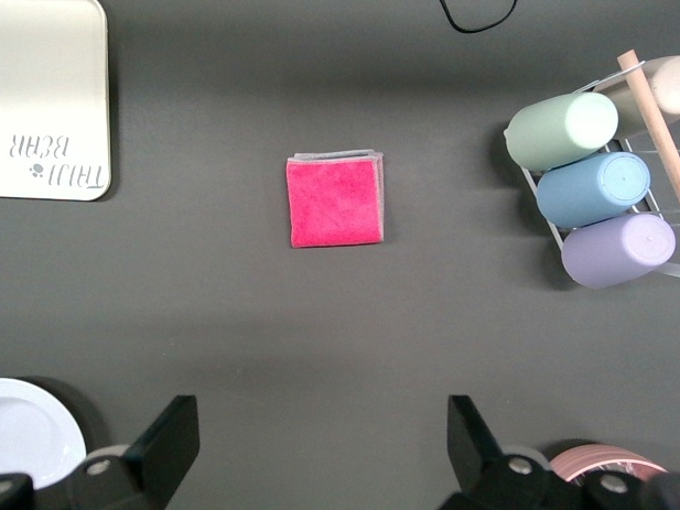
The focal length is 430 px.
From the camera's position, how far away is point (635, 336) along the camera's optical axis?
1.874ft

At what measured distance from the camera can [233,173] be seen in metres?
0.574

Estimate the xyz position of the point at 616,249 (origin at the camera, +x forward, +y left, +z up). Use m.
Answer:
(0.421, -0.276, 0.005)

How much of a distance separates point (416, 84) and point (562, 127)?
21.0 cm

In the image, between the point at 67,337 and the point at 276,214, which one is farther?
the point at 67,337

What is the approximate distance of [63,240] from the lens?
59.9 cm

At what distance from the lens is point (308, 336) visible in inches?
23.42

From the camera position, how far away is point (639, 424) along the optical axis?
58.3 cm

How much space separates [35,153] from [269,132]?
0.326 metres

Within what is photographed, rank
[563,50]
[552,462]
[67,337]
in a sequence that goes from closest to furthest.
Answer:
[563,50] → [552,462] → [67,337]

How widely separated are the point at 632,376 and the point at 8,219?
898 millimetres

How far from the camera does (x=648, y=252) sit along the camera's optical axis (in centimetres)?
40.5

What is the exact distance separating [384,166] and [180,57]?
0.999 feet

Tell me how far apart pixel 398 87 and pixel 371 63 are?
4.6cm

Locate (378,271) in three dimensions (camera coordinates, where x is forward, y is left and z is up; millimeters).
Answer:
(579, -52, -22)

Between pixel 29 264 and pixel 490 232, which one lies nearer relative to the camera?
pixel 490 232

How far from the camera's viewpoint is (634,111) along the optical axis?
41.9 cm

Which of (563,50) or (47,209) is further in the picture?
(47,209)

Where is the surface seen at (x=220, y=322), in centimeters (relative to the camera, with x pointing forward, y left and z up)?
(60.0, 16.7, -9.5)

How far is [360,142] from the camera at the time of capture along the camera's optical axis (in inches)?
22.08

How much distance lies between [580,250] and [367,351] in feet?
0.970

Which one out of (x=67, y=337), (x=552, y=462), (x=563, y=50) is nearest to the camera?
(x=563, y=50)

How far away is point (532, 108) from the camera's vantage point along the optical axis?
45.7 centimetres
